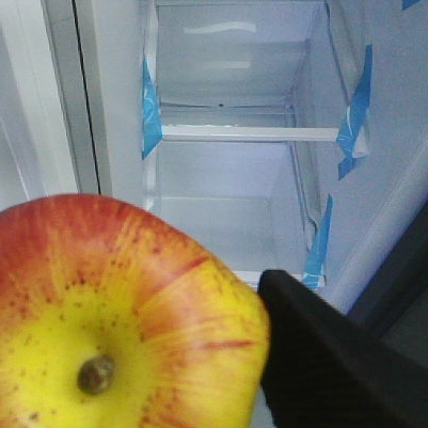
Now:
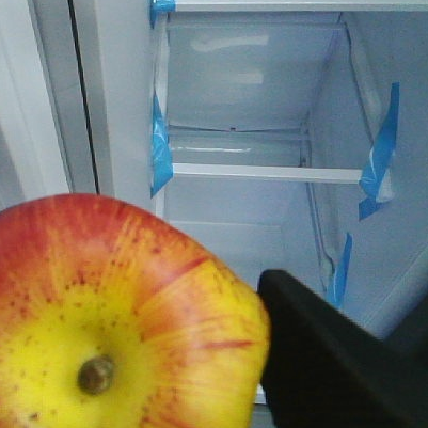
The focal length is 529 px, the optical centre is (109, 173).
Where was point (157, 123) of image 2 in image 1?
[147, 87]
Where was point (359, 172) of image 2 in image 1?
[336, 130]
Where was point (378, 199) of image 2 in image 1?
[354, 154]
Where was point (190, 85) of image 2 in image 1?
[178, 61]
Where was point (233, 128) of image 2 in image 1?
[221, 104]
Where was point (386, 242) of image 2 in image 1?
[362, 196]
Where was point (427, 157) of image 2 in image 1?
[396, 110]
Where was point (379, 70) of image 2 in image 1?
[355, 37]
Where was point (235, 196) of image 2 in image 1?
[223, 171]
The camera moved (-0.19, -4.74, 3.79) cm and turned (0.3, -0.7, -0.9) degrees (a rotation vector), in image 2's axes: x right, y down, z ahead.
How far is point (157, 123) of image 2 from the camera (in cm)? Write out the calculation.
Match in image 1: (147, 87)
Lens distortion: small
With the camera's turn undone = (147, 87) rotated by (-0.3, 0.7, 0.9) degrees = (155, 90)
Shift in y = 90 − 123 = -33 px
Pixels from centre = 90 − 173 = -83 px
Depth = (focal length × move down − pixels from centre × move ahead) ÷ shift = (529 × (-4.74) − (-83) × 3.79) ÷ (-33) = (-2507.46 − (-314.57)) ÷ (-33) = -2192.89 ÷ (-33) = 66.5 cm
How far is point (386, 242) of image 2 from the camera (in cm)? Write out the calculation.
Match in image 1: (362, 196)
Lens distortion: small
With the camera's turn undone = (362, 196) rotated by (-0.3, 0.7, 0.9) degrees = (370, 203)
Shift in y = 203 − 242 = -39 px
Pixels from centre = 203 − 173 = 30 px
Depth = (focal length × move down − pixels from centre × move ahead) ÷ shift = (529 × (-4.74) − 30 × 3.79) ÷ (-39) = (-2507.46 − 113.7) ÷ (-39) = -2621.16 ÷ (-39) = 67.2 cm
